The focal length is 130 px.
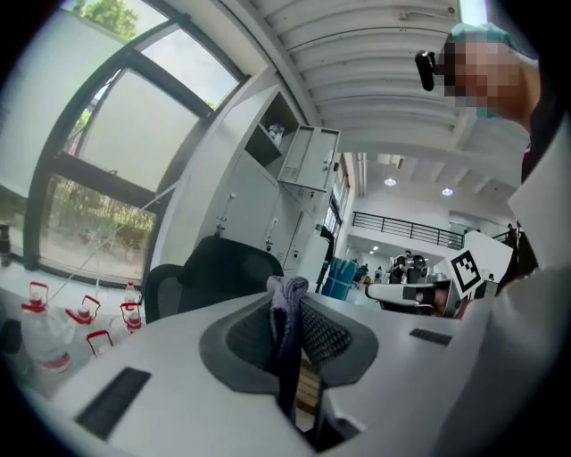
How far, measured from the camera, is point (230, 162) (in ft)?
1.476

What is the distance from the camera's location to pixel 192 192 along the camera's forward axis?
1.817 feet

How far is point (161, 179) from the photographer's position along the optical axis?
2.691 ft

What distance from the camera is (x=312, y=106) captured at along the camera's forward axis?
146.2cm

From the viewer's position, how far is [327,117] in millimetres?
1616

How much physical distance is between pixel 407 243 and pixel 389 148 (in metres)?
6.244

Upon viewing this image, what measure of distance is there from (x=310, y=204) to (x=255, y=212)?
589 mm

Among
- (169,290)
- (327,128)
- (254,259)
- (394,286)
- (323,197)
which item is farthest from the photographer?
(323,197)

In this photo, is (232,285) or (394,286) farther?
(232,285)

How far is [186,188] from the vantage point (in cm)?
63.4

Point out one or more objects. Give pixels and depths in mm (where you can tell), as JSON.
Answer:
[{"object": "grey-blue cloth", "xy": [288, 307]}, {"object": "chair", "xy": [214, 273], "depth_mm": 382}]

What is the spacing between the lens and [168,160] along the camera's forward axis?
81.3 cm

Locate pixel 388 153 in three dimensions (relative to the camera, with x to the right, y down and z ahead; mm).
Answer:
(1426, -1013, 1464)

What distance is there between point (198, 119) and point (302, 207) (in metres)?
1.162

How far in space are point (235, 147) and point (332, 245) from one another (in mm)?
2872

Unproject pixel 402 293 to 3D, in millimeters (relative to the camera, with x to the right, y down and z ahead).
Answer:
(161, 91, 140)

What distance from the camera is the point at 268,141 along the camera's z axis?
26.44 inches

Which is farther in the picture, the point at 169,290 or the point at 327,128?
the point at 327,128
